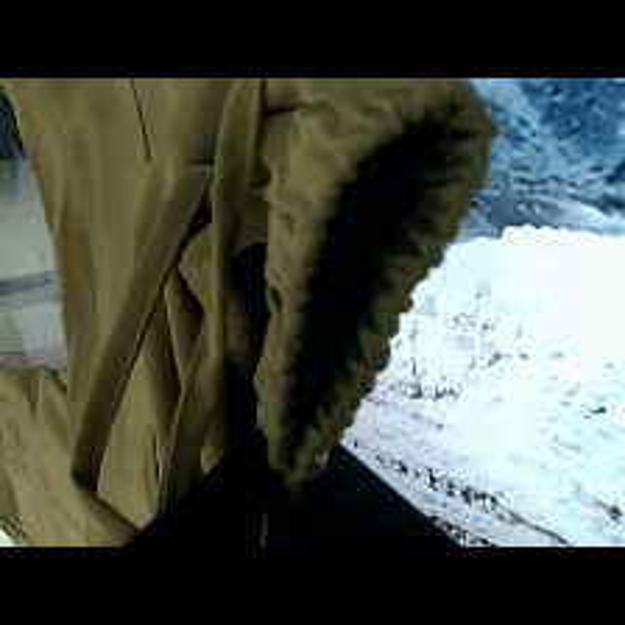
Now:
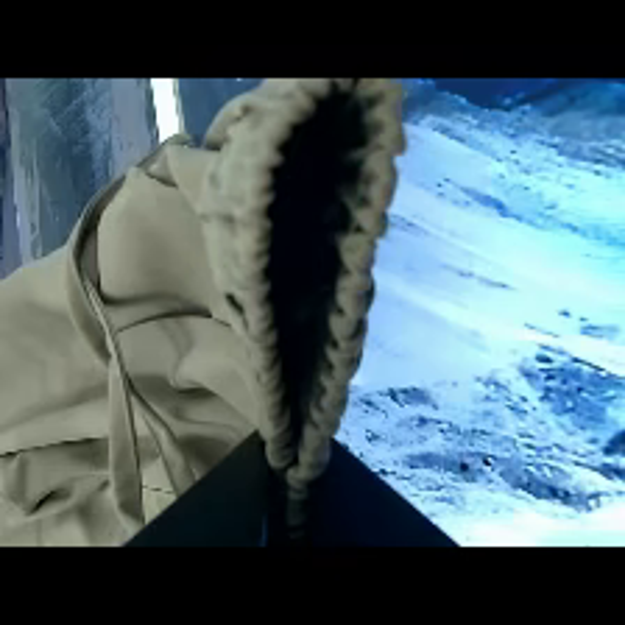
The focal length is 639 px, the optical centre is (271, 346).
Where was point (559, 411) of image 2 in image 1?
[564, 135]
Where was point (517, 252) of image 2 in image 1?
out of view
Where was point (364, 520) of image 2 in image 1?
on the gripper
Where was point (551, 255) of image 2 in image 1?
out of view
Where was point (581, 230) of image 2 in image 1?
out of view
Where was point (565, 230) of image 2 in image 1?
out of view
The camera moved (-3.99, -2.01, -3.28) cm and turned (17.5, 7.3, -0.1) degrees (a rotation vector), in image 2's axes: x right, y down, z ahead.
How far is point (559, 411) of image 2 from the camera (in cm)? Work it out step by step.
Same point in image 1: (564, 135)
Lens distortion: small
Without the rotation = (564, 135) rotated by (-17.5, -7.3, 0.1) degrees = (459, 343)
Disparity in x = 459 - 559 = -100 px
Pixels from centre = 459 - 271 = 188 px
Depth = (focal length · move right - pixels from centre · move ahead) / disparity = (639 · (-3.99) - 188 · (-3.28)) / (-100) = (-2549.61 - (-616.64)) / (-100) = -1932.97 / (-100) = 19.3 cm
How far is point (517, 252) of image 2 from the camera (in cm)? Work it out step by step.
Same point in image 1: out of view, so can't triangulate
Depth ≈ 20.0 cm
